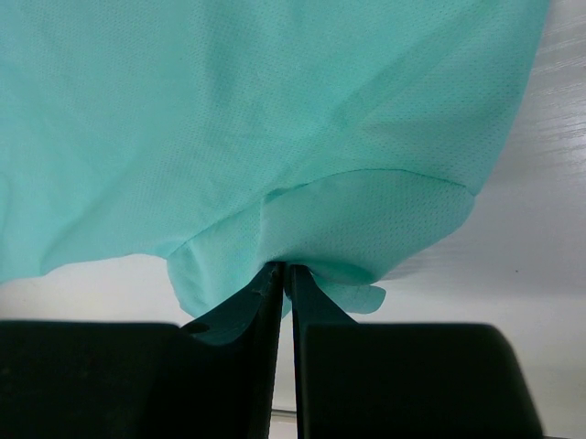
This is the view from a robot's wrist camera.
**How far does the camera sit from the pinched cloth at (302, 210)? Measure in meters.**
0.149 m

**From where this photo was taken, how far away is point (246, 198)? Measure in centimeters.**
17.6 cm

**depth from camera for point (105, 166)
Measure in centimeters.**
19.9 cm

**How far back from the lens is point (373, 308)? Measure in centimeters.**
18.7 cm

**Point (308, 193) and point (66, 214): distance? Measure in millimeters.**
176 mm

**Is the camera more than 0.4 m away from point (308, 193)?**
no

